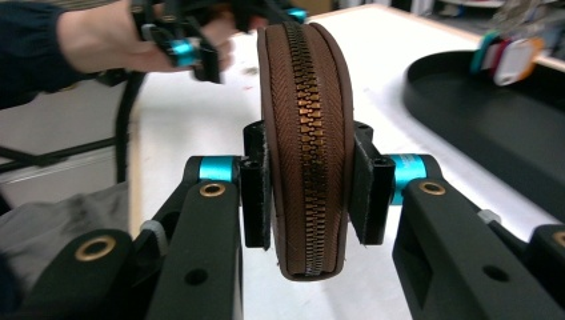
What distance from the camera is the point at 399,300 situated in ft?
0.57

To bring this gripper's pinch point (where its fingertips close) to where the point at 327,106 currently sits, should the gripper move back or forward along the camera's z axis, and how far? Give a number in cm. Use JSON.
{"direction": "back", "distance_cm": 2.2}

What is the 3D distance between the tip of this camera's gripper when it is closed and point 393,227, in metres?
0.13

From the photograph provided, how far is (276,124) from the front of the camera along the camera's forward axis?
0.302 feet

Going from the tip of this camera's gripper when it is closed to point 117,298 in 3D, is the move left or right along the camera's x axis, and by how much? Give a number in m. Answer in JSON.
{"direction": "left", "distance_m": 0.037}

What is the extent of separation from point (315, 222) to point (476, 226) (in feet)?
0.16

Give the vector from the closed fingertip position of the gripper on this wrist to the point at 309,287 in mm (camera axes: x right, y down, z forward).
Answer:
(9, 75, 72)

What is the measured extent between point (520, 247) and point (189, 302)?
0.07 metres

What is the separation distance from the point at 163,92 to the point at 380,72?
0.31 m

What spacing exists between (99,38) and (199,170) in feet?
0.90

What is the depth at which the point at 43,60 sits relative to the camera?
29.1cm

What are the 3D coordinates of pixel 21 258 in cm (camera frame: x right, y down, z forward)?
(-27.5, 10.4, 30.4)

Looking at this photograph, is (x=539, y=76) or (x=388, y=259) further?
(x=539, y=76)

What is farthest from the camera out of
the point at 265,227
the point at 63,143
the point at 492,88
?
the point at 63,143

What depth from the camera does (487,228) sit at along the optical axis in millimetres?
61

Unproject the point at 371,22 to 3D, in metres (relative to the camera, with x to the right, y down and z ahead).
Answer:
(0.175, -0.271, 0.568)

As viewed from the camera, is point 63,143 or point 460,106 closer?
point 460,106

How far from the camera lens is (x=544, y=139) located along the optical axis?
10.46 inches

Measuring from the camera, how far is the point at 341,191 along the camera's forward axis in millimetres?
98

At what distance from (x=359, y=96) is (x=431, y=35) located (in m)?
0.24

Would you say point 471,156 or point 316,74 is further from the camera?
point 471,156

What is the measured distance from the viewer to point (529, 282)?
0.159 feet

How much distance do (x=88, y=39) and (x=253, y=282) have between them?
0.908 feet

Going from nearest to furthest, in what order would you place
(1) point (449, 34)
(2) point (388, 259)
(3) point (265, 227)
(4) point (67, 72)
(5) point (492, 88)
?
(3) point (265, 227), (2) point (388, 259), (4) point (67, 72), (5) point (492, 88), (1) point (449, 34)

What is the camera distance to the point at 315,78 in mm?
91

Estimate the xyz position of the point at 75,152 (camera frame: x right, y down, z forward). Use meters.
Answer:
(-1.089, -0.037, 1.514)

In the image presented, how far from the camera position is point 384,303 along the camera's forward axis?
173 millimetres
